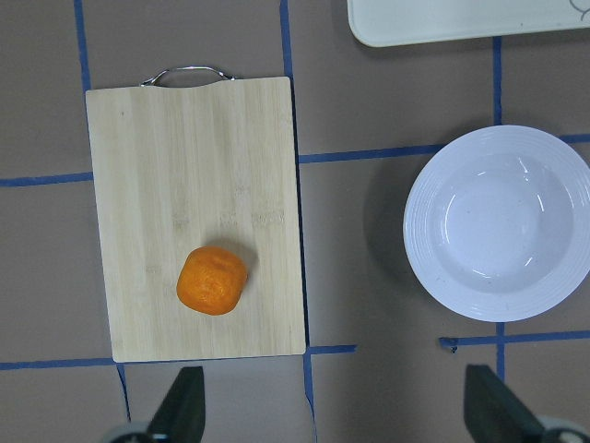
How far into the scene is the orange, counting from the camera? I need it in inches. Answer in JSON.
Answer:
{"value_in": 17.8}
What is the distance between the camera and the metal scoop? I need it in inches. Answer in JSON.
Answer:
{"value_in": null}
